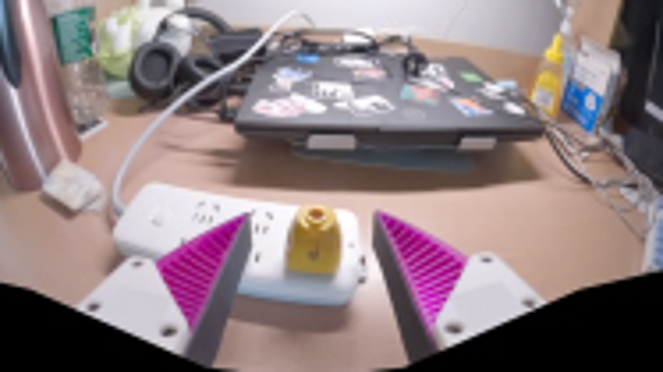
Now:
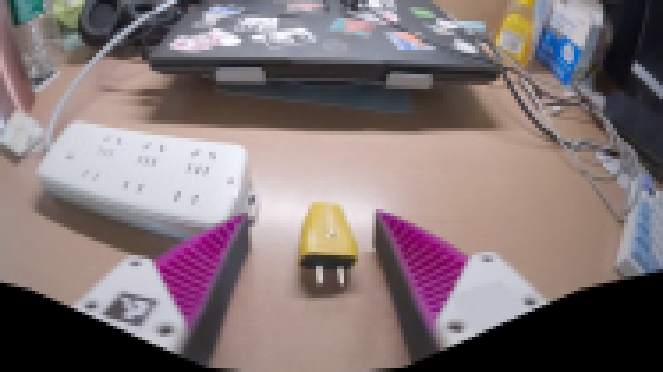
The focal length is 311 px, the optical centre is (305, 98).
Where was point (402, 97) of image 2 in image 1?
[466, 158]
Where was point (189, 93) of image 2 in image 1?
[266, 156]
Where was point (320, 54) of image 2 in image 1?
[404, 122]
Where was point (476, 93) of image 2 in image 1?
[523, 150]
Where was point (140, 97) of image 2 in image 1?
[211, 158]
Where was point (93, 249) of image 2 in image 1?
hidden
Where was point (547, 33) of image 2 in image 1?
[572, 86]
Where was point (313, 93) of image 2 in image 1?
[386, 157]
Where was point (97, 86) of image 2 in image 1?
[159, 143]
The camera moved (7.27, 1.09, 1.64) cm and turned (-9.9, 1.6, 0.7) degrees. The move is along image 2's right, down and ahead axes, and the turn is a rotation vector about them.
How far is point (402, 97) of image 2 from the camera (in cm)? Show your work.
Same point in image 1: (466, 158)
Lens distortion: too large to triangulate
Depth ≈ 32.6 cm
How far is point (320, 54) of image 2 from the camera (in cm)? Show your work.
Same point in image 1: (404, 122)
Lens distortion: small
With the camera's turn undone = (404, 122) rotated by (9.9, -1.6, -0.7) degrees = (395, 67)
Shift in x = 395 - 320 = 75 px
Pixels from centre = 395 - 305 = 90 px
Depth = (focal length * move right - pixels from centre * move ahead) / shift = (311 * 7.27 - 90 * 1.64) / 75 = (2260.97 - 147.6) / 75 = 2113.37 / 75 = 28.2 cm
